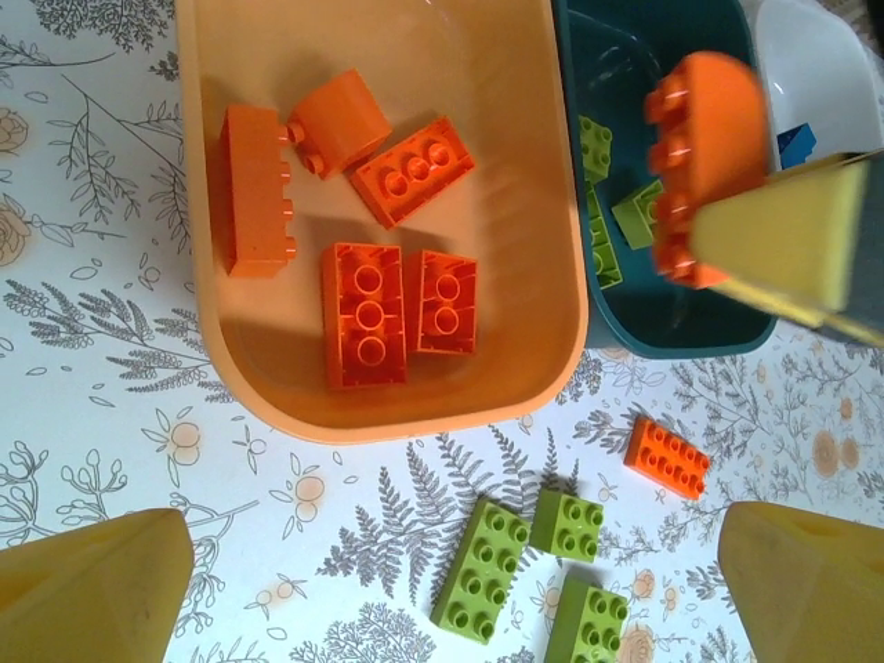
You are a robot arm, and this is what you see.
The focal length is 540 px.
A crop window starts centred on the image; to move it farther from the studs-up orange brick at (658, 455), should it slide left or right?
Left
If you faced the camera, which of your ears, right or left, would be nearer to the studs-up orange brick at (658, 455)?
Left
